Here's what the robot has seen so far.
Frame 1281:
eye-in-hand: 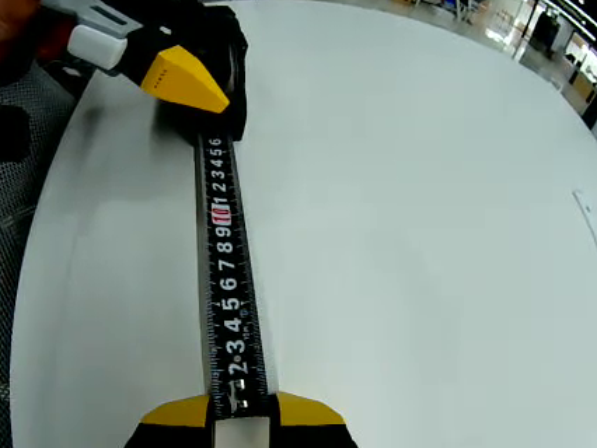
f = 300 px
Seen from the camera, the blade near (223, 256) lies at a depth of 13.4 centimeters.
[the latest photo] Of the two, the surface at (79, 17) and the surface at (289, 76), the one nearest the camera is the surface at (79, 17).
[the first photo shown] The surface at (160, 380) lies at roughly 11.6 centimeters from the camera.
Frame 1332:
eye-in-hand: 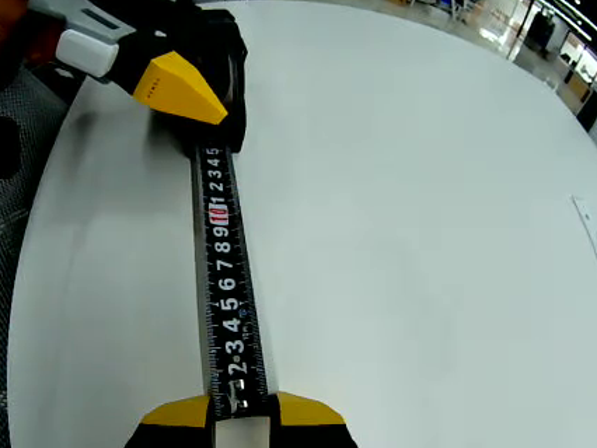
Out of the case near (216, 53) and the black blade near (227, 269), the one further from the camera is the case.
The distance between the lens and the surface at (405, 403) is 12.9 centimeters.
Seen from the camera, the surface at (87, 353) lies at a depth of 11.2 centimeters.
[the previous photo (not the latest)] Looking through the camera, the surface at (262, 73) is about 24.6 centimeters away.
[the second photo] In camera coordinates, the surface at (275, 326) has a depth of 13.9 centimeters.
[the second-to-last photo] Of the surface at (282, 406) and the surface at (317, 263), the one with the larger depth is the surface at (317, 263).
